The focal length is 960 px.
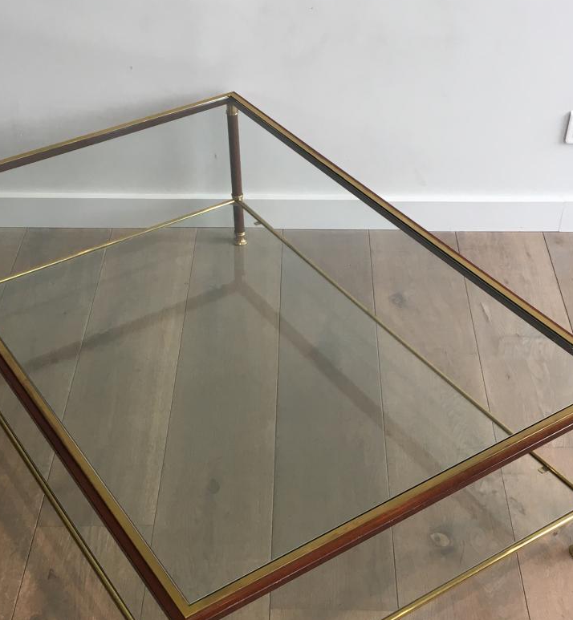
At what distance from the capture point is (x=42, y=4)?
2118 mm

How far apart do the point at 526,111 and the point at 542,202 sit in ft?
0.81

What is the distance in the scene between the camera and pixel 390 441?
145 cm

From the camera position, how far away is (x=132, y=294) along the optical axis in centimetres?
175

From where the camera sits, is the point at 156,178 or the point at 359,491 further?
the point at 156,178

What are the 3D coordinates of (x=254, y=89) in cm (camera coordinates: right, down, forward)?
(-7, -51, 224)

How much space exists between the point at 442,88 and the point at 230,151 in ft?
1.72

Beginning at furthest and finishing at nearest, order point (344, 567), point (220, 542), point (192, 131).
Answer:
point (192, 131)
point (344, 567)
point (220, 542)

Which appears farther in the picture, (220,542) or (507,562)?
(507,562)

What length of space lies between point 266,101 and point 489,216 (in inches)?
24.9

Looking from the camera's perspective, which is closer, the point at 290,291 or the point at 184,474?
the point at 184,474

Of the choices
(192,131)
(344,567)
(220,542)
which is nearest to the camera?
(220,542)

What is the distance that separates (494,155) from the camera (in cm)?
233

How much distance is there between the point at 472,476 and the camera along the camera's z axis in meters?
1.32

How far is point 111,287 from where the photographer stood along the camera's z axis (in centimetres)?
176

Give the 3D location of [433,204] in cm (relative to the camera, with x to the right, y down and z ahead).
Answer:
(37, -26, 240)

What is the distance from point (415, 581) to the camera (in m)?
1.59

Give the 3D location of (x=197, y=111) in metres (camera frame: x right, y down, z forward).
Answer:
(-0.19, -0.42, 2.07)

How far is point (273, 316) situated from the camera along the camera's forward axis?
1.70 metres

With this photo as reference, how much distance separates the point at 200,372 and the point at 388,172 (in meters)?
0.96

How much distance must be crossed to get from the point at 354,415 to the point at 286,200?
1.60 feet

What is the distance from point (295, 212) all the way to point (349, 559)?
2.18 feet

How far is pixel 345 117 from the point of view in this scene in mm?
2272
